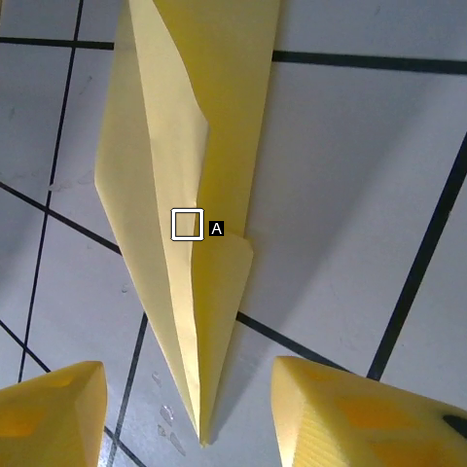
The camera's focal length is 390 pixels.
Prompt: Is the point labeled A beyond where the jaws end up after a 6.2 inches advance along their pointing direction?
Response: No.

